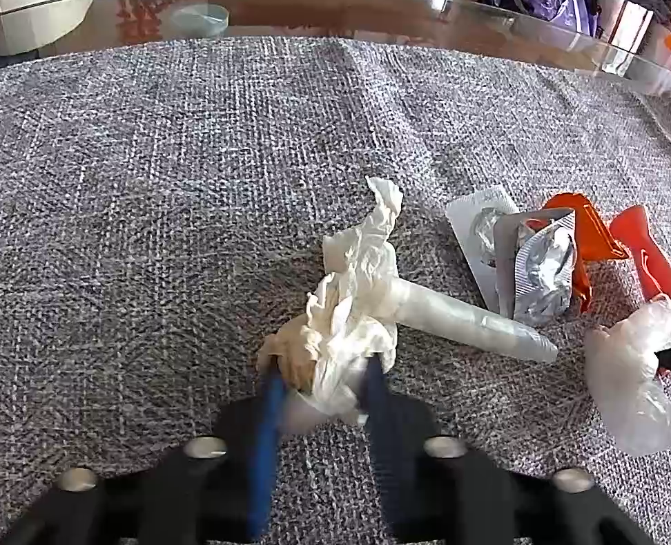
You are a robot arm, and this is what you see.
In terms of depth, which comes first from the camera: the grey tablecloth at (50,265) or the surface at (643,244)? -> the grey tablecloth at (50,265)
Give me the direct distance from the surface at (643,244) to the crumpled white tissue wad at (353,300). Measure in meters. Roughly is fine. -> ~0.15 meters
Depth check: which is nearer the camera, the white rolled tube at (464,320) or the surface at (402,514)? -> the surface at (402,514)
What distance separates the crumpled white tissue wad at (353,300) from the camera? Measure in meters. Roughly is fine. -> ~0.13 meters
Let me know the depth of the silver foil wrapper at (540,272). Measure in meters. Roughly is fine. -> ~0.14 meters
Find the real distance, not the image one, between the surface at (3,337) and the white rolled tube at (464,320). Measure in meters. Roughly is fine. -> ~0.17 meters
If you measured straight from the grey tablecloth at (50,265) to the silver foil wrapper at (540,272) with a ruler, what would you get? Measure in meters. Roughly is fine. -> ~0.19 meters
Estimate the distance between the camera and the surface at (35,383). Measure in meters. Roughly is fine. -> ~0.12 meters
